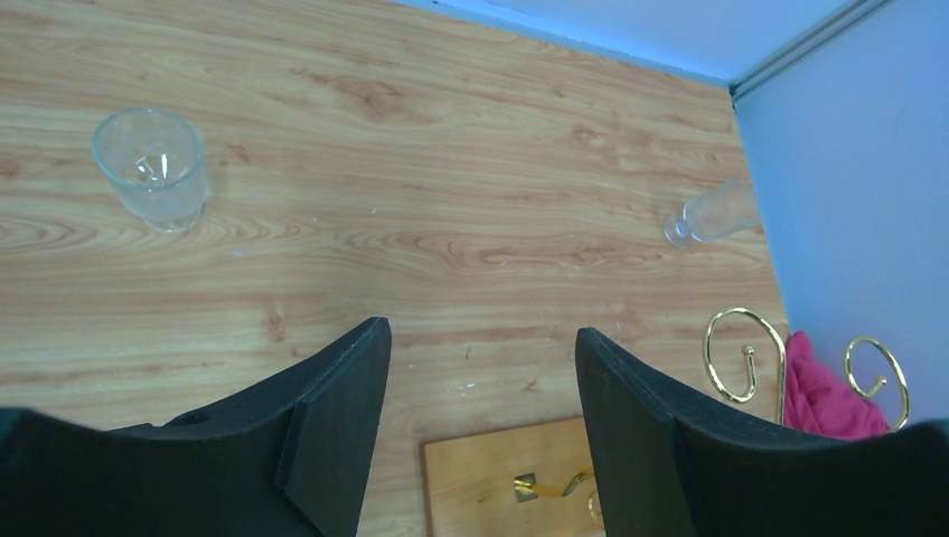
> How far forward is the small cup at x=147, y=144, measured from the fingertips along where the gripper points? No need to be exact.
about 240 millimeters
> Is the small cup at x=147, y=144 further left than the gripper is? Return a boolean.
true
